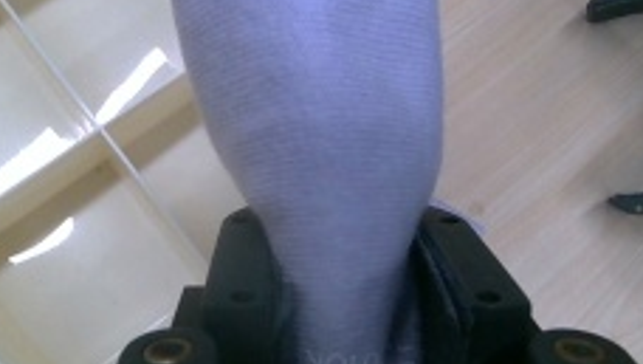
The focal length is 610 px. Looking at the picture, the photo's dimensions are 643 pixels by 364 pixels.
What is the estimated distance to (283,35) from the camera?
0.071 metres

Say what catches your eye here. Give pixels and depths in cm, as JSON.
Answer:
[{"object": "pale lavender rolled sock", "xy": [314, 117], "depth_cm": 7.3}]

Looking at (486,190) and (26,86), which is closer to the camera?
(26,86)

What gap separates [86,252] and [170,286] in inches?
1.19

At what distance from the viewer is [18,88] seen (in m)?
0.198

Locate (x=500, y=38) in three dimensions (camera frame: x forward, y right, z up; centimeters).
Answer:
(26.0, 7.3, 5.9)

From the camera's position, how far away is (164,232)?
0.207 meters

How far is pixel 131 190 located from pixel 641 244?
0.702 feet

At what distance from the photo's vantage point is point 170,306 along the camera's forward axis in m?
0.205

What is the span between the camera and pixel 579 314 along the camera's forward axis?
0.257 meters

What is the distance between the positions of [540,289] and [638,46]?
119 mm

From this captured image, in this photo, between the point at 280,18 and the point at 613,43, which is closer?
the point at 280,18

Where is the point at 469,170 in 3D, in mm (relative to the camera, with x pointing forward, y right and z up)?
(249, 58, 4)

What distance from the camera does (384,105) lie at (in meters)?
0.076

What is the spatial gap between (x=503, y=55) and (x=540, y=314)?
0.107 metres

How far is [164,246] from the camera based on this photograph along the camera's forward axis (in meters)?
0.206

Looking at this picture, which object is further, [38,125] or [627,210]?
[627,210]

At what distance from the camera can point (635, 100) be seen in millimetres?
278
